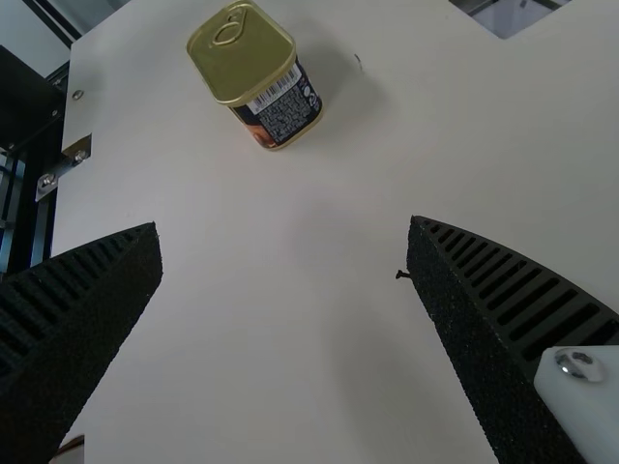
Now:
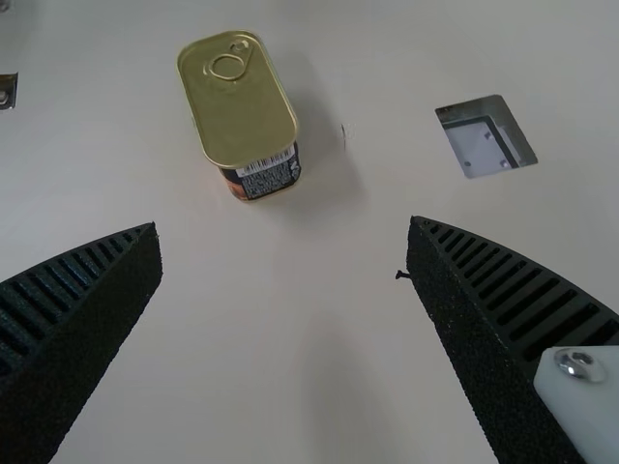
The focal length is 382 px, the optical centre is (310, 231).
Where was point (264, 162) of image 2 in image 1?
[273, 90]
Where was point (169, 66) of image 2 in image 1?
[197, 78]
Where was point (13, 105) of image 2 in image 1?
[89, 156]
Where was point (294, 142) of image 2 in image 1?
[295, 60]
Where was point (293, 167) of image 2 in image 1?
[308, 94]
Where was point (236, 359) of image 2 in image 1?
[289, 290]
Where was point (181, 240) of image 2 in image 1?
[223, 203]
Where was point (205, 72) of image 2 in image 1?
[210, 46]
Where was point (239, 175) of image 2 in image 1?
[253, 111]
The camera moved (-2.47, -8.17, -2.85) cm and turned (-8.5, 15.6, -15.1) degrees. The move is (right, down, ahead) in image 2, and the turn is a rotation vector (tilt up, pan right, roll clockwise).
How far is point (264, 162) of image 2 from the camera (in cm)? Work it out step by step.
Match in image 1: (273, 90)
Lens distortion: small
Corrected for the turn = (273, 90) rotated by (8.5, -15.6, 15.1) degrees = (209, -9)
Parallax in y = -9 − 162 = -171 px
Pixels from centre = -9 − 231 = -240 px
Depth = (focal length × move down − pixels from centre × move ahead) ÷ parallax = (382 × (-8.17) − (-240) × (-2.85)) ÷ (-171) = (-3120.94 − 684) ÷ (-171) = -3804.94 ÷ (-171) = 22.3 cm
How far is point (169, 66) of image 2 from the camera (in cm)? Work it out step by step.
Match in image 1: (197, 78)
Lens distortion: small
Corrected for the turn = (197, 78) rotated by (8.5, -15.6, 15.1) degrees = (120, -62)
Parallax in y = -62 − 66 = -128 px
Pixels from centre = -62 − 231 = -293 px
Depth = (focal length × move down − pixels from centre × move ahead) ÷ parallax = (382 × (-8.17) − (-293) × (-2.85)) ÷ (-128) = (-3120.94 − 835.05) ÷ (-128) = -3955.99 ÷ (-128) = 30.9 cm
